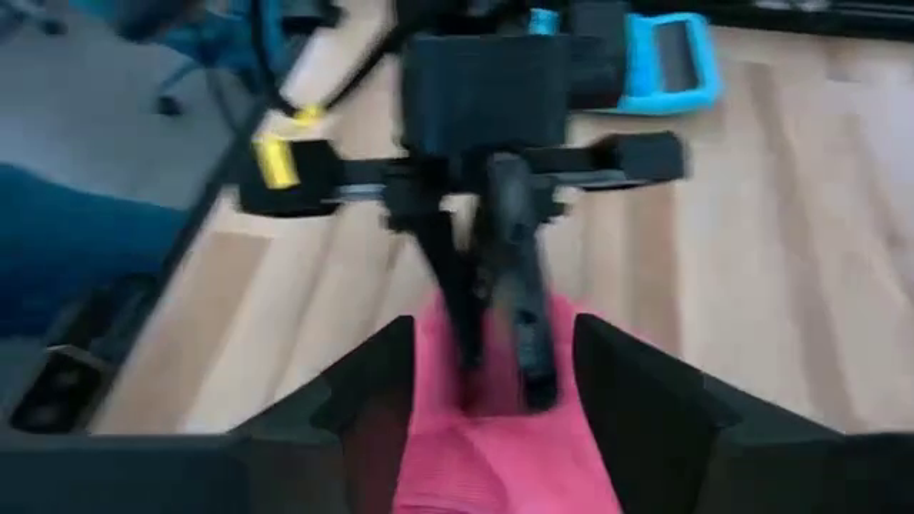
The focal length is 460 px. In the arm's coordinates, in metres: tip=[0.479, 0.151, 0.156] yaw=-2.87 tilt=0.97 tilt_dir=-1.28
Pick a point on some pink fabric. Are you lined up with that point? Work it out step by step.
Pink fabric: at (493, 463)
Going straight down, the gripper lands at: (483, 461)
Error right in the picture ≈ 0.004 m
Error up in the picture ≈ -0.001 m
Picture right, in the arm's axes = (cos(yaw), sin(yaw)) = (cos(-2.87), sin(-2.87)) = (-0.963, -0.268)
Picture up, in the arm's axes = (-sin(yaw), cos(yaw)) = (0.268, -0.963)
Move = error right · picture right + error up · picture up = 0.004 · (-0.963, -0.268) + (-0.001) · (0.268, -0.963) = (-0.004, 0.000) m
Goal = tip + move = (0.479, 0.151) + (-0.004, 0.000) = (0.475, 0.151) m
Length of the move = √((-0.004)² + 0.000²) = 0.004 m
Lined up (within 0.02 m)? 0.004 < 0.02, so yes
